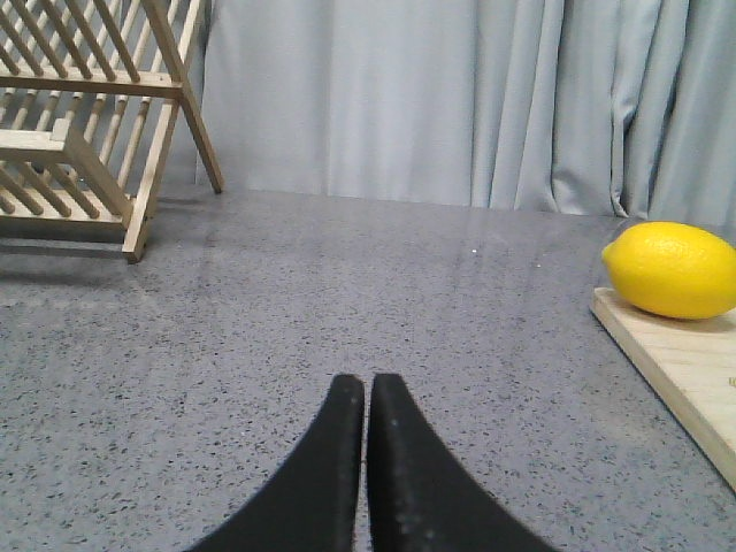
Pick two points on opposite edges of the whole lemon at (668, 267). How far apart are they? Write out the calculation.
Actual span ≈ 6.3 cm
Edge pixels: (668, 222), (668, 315)
Apparent span = 315 - 222 = 93 px
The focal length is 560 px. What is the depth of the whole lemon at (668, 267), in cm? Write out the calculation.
Depth = focal length * actual span / apparent span = 560 * 6.3 / 93 = 37.9 cm
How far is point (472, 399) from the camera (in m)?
0.31
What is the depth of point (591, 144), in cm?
72.6
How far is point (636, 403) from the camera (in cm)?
31.7
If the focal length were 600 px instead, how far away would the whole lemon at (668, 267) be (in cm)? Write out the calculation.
Depth = focal length * actual span / apparent span = 600 * 6.3 / 93 = 40.6 cm
